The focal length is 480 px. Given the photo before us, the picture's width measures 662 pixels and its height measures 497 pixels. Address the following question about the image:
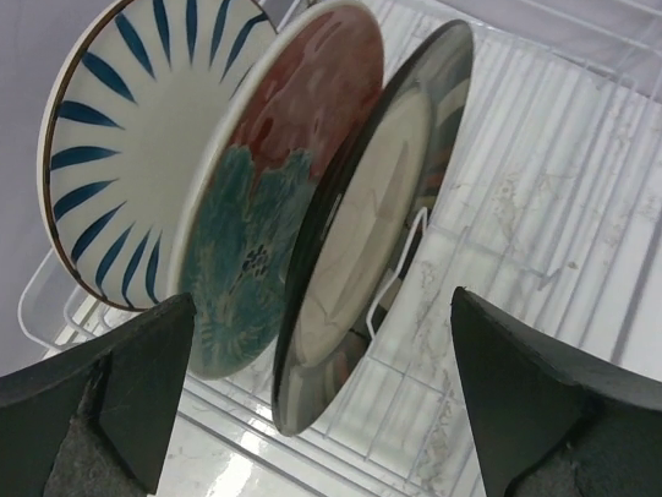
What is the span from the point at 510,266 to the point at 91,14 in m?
0.340

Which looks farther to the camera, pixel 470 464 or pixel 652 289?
pixel 652 289

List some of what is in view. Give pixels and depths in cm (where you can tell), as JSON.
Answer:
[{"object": "white wire dish rack", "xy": [540, 123]}, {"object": "black-rimmed cream plate", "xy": [375, 208], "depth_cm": 27.4}, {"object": "striped white plate", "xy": [130, 145]}]

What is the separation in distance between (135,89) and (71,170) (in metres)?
0.051

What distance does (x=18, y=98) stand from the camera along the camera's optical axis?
270 millimetres

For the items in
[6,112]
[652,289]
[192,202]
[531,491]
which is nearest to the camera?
[531,491]

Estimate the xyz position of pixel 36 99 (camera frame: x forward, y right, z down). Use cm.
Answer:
(28.0, -17.5, -8.8)

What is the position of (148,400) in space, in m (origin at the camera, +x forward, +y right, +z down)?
(0.111, -0.042, 0.035)

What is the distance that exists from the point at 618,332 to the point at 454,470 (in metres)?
0.163

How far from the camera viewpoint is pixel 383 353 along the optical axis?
0.364 meters

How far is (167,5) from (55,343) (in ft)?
0.977

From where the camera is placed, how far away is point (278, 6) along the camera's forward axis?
0.441m

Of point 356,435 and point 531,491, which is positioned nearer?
point 531,491

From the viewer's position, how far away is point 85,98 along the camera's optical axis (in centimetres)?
21.6

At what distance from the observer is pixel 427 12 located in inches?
17.48

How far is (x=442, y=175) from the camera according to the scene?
0.343m

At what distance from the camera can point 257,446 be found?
350 millimetres

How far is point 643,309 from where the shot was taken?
1.205 ft
